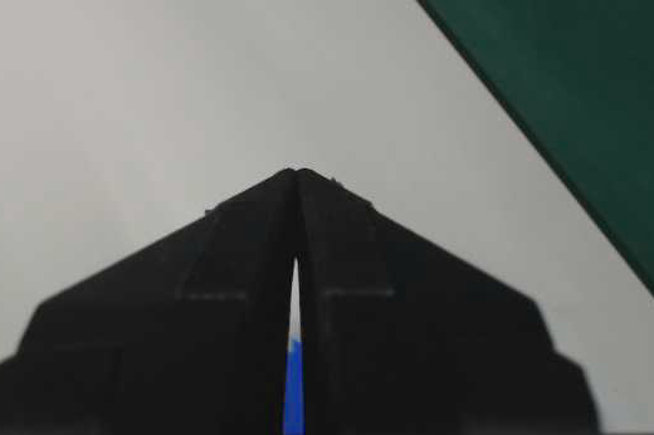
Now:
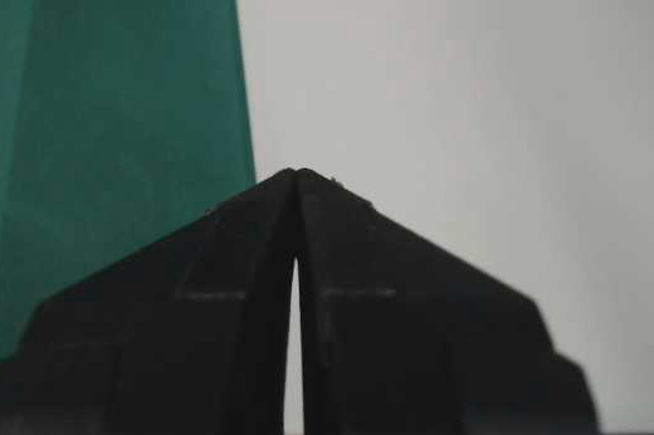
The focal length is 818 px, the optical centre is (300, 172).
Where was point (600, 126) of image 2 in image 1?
[252, 16]
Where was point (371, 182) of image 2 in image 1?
[40, 146]
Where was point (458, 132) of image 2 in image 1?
[116, 65]
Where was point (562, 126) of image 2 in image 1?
[217, 27]
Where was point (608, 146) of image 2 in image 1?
[263, 34]
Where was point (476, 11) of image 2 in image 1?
out of view
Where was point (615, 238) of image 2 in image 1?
[288, 124]
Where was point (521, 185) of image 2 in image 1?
[190, 100]
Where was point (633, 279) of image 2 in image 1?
[312, 160]
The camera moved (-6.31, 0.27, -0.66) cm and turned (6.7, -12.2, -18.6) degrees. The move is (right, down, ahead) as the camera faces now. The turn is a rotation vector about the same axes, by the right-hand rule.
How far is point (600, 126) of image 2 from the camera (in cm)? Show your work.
In image 1: (252, 16)
Lens distortion: small
Corrected for the turn = (252, 16) rotated by (-6.7, 12.2, 18.6) degrees = (461, 132)
Disparity in x = 461 - 600 = -139 px
Pixels from centre = 461 - 300 = 161 px
Depth = (focal length * move right - pixels from centre * move ahead) / disparity = (818 * (-6.31) - 161 * (-0.66)) / (-139) = (-5161.58 - (-106.26)) / (-139) = -5055.32 / (-139) = 36.4 cm
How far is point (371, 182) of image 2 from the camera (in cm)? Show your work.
In image 1: (40, 146)
Lens distortion: small
Corrected for the turn = (40, 146) rotated by (-6.7, 12.2, 18.6) degrees = (225, 189)
Disparity in x = 225 - 371 = -146 px
Pixels from centre = 225 - 300 = -75 px
Depth = (focal length * move right - pixels from centre * move ahead) / disparity = (818 * (-6.31) - (-75) * (-0.66)) / (-146) = (-5161.58 - 49.5) / (-146) = -5211.08 / (-146) = 35.7 cm
